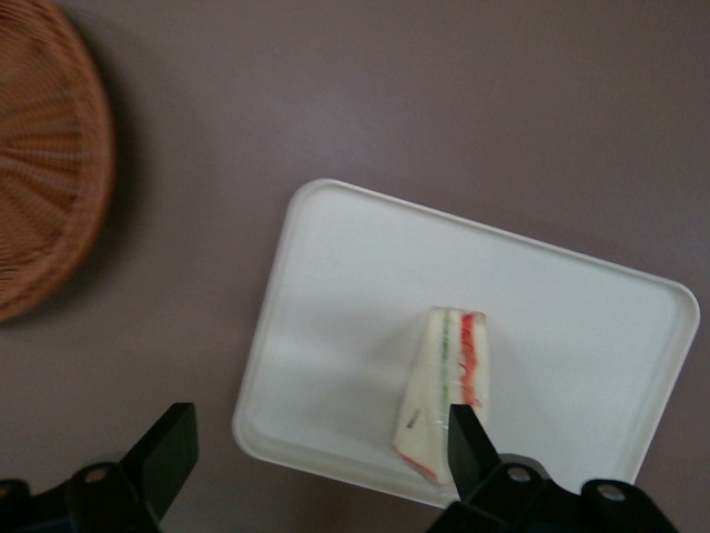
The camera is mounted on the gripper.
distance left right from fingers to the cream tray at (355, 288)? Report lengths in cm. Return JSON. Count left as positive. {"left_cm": -1.1}
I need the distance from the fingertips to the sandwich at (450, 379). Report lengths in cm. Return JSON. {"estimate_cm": 20.5}
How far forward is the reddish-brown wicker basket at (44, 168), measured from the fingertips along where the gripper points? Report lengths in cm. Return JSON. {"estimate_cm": 22.0}
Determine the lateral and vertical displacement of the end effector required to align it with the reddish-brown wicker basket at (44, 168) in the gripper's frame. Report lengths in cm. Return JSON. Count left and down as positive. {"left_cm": 25.2, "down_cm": -10.6}
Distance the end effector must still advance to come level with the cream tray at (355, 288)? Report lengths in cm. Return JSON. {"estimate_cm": 22.7}
